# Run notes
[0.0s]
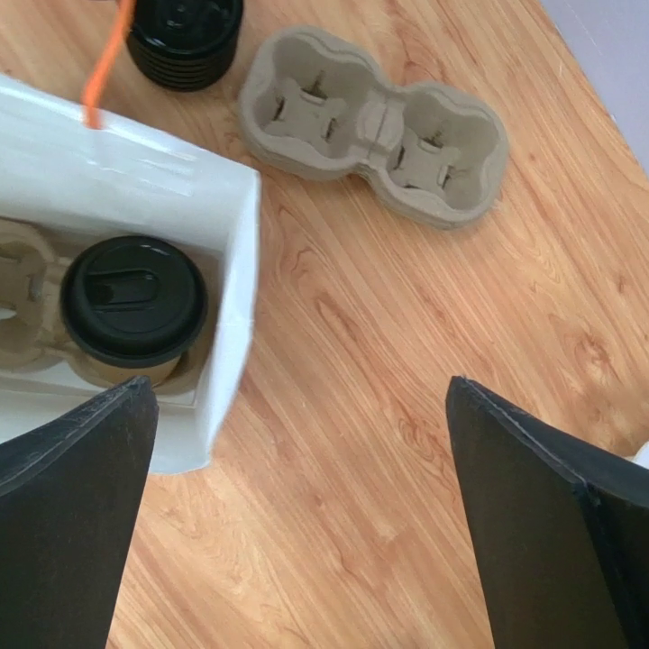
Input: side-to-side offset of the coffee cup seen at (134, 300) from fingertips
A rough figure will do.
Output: The left-right offset of the coffee cup seen at (134, 300) with respect to the end effector is 0.10 m left.
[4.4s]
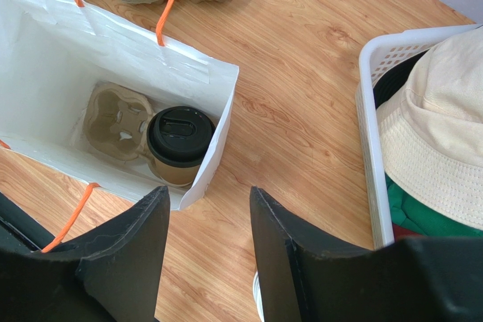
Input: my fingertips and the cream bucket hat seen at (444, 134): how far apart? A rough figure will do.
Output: The gap from the gripper tips to the cream bucket hat seen at (444, 134) is around 0.31 m.
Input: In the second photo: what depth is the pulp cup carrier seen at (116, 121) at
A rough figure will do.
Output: Measured from the camera, the pulp cup carrier seen at (116, 121) is 0.47 m away.
